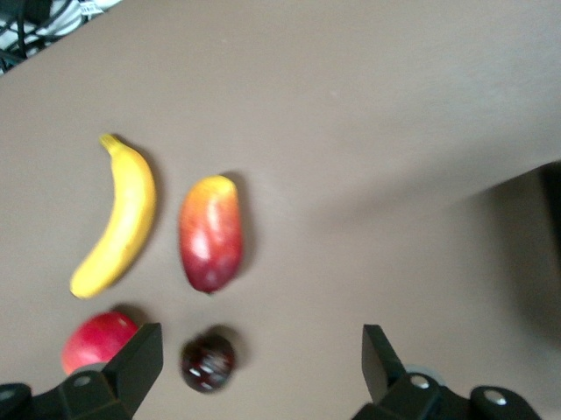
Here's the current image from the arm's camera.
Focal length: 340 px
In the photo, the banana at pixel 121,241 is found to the left of the gripper.
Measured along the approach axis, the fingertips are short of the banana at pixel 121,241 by 20 centimetres.
